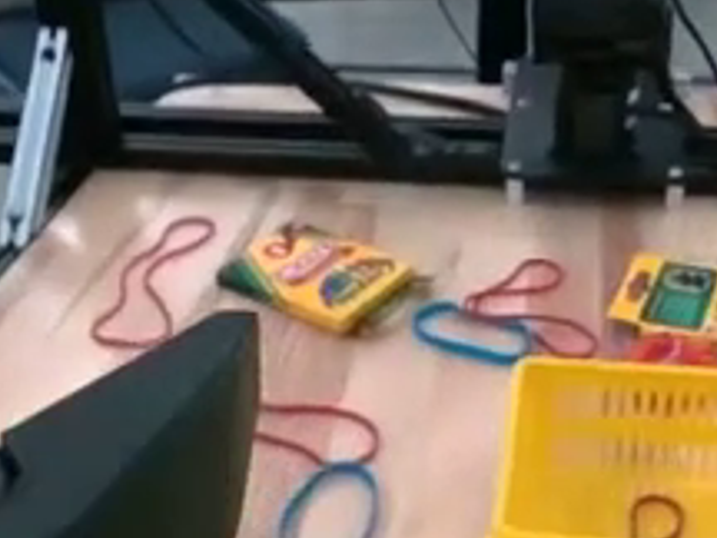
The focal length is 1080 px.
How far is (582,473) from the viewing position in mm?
498

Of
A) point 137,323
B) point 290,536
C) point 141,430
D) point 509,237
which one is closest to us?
point 141,430

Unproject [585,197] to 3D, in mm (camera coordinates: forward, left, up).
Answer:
(731, -156, 49)

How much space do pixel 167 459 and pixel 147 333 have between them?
21.62 inches

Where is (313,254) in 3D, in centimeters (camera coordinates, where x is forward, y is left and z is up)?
(66.4, 2.6, 1.0)

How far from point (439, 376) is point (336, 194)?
8.59 inches

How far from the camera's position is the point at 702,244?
0.673 metres

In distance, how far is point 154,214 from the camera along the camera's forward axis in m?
0.740

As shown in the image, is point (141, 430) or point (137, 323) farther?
point (137, 323)

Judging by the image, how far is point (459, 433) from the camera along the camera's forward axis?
21.15 inches

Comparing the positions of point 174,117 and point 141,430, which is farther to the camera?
point 174,117

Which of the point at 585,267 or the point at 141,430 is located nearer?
the point at 141,430

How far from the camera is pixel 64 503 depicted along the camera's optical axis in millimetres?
69

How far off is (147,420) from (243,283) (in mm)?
570

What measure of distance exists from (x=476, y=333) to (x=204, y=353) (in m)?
0.514

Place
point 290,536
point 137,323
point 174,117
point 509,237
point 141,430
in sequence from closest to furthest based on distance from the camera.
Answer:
1. point 141,430
2. point 290,536
3. point 137,323
4. point 509,237
5. point 174,117

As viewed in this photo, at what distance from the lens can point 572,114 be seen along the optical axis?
71.3 centimetres

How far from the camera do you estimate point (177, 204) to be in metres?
0.752

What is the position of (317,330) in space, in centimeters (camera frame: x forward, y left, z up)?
(61.5, 2.2, -3.3)

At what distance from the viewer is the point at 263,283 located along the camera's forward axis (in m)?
0.640

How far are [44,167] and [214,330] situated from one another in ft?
2.186

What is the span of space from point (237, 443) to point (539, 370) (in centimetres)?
39.8

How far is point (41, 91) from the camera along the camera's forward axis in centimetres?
74.1
